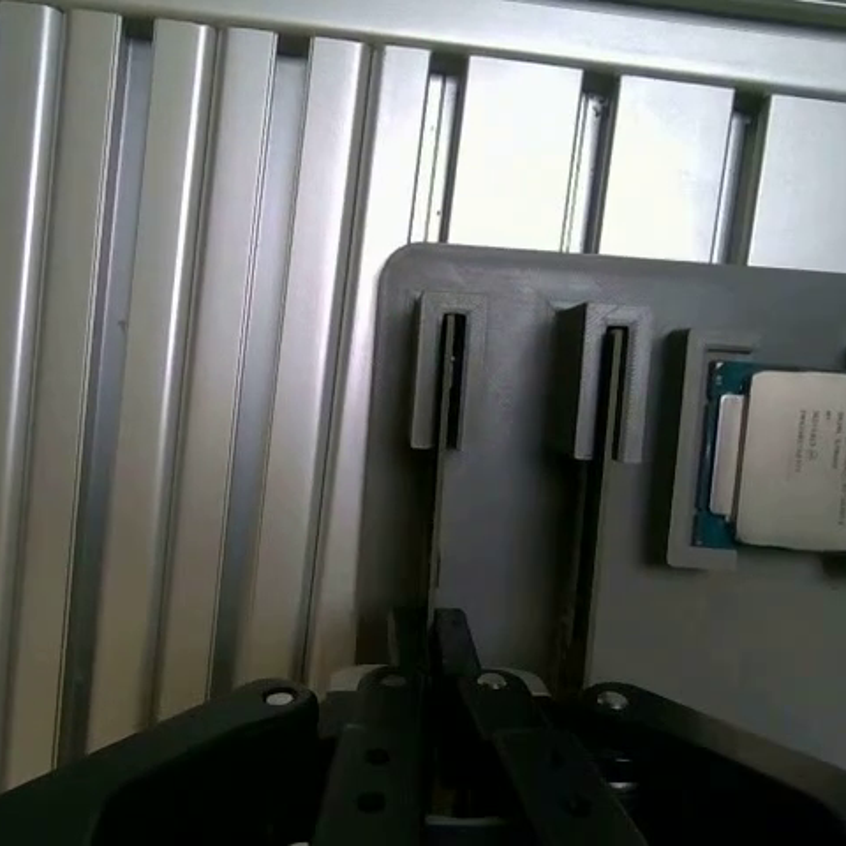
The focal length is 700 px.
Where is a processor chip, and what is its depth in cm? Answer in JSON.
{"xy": [813, 450], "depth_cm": 16.2}
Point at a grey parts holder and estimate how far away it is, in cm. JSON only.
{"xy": [538, 519], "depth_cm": 17.7}
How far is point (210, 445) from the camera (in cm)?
18.2
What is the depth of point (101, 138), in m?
0.18
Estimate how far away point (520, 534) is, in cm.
17.7
